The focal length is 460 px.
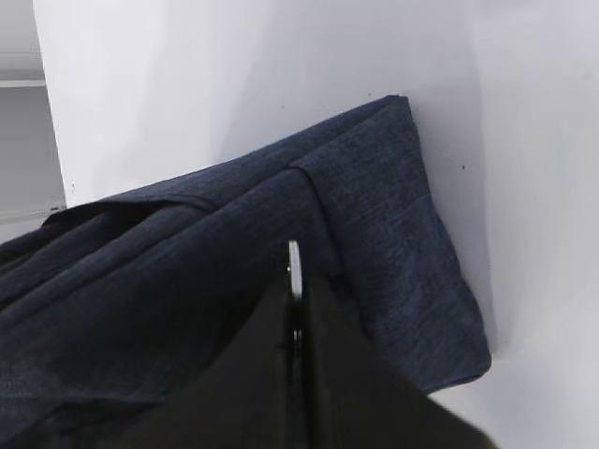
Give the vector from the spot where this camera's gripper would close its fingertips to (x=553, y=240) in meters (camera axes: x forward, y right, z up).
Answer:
(0.050, 0.094, 0.013)

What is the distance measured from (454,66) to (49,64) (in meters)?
0.501

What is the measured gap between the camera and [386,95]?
0.691ft

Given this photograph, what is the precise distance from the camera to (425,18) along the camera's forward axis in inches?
7.48

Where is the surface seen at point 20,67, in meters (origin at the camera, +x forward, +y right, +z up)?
(0.815, -0.496, 0.246)

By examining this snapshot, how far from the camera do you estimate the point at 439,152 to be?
0.198m

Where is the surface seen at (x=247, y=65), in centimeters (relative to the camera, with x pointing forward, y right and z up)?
(27.6, -3.2, 8.5)

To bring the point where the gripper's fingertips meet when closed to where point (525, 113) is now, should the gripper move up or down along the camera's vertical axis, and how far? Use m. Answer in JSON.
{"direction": "up", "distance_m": 0.060}

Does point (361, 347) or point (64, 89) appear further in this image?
point (64, 89)

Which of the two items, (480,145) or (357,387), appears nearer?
(357,387)

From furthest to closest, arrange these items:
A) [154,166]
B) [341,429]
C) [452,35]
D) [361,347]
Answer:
[154,166], [452,35], [361,347], [341,429]

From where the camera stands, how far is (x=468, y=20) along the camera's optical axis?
0.584 feet

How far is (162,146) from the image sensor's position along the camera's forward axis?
374mm

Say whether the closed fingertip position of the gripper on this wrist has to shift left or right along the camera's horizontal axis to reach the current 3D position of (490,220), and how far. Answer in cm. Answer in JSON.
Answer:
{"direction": "right", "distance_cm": 7.8}

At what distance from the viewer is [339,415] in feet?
0.203

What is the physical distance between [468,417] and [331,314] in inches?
6.24

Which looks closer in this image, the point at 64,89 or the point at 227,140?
the point at 227,140

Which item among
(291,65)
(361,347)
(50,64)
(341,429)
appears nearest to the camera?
(341,429)

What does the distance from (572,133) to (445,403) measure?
0.445ft

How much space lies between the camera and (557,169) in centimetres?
16.6

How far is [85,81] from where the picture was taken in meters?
0.462

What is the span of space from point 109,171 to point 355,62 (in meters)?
0.330

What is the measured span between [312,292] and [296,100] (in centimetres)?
16.8

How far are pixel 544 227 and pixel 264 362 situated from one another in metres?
0.137

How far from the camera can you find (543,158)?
0.555 feet

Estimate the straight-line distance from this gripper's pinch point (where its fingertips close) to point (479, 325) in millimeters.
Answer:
97

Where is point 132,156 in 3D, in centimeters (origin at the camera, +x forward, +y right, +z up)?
(42.0, -15.4, 4.6)
